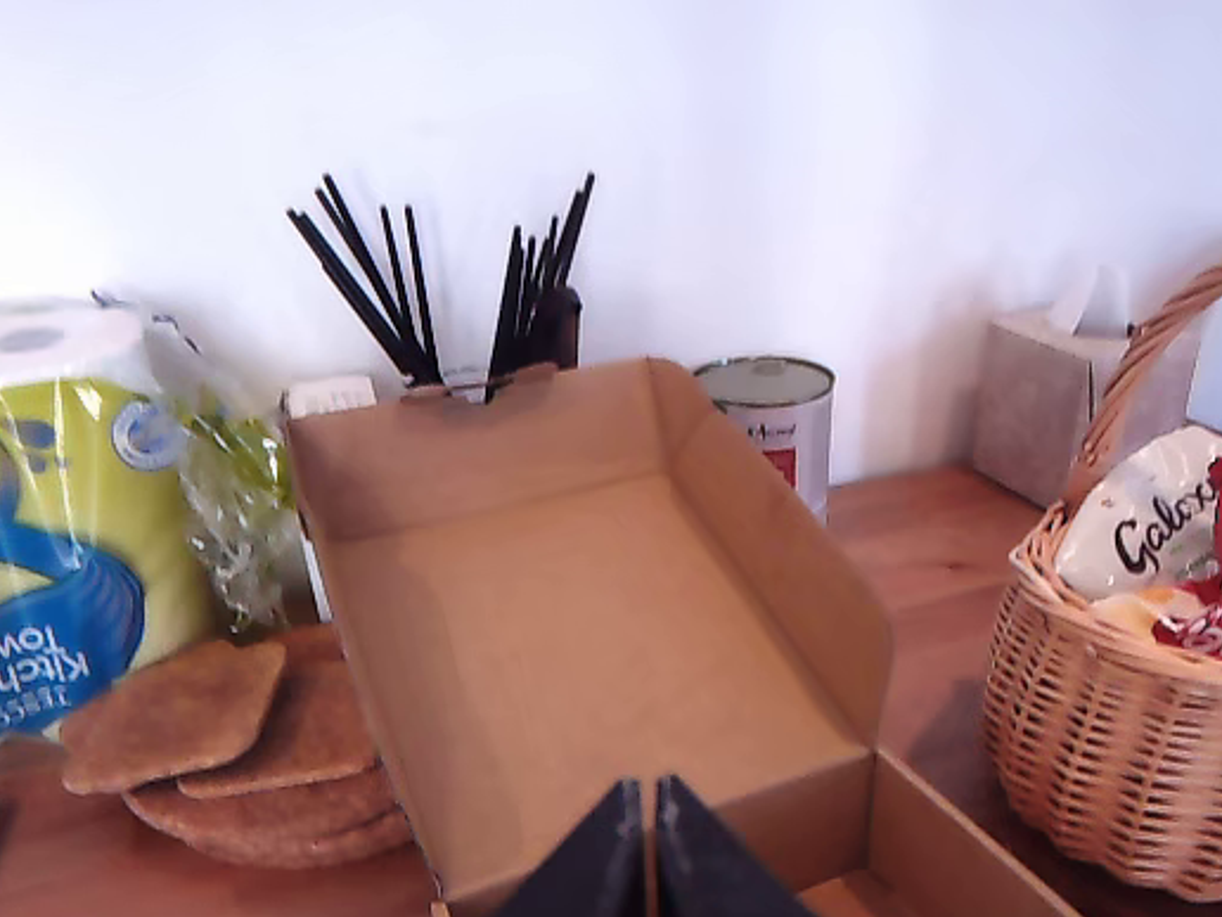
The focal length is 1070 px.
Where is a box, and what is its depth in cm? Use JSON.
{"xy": [581, 588], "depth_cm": 51.0}
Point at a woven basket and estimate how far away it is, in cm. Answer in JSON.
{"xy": [1192, 773], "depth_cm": 39.4}
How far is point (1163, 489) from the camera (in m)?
0.49
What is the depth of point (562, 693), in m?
0.46
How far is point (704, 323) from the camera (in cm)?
75.7
